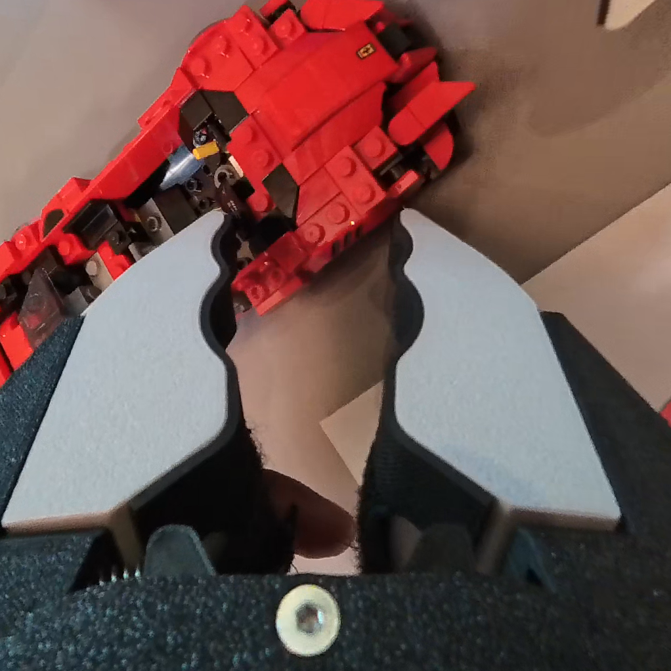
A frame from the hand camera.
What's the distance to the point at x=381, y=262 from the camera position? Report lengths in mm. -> 148
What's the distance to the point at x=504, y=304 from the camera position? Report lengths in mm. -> 97
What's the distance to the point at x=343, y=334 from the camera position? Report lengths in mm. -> 156
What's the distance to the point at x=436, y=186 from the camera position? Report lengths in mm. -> 139
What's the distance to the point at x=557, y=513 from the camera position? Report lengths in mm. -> 68
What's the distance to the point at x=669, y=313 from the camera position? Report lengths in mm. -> 127
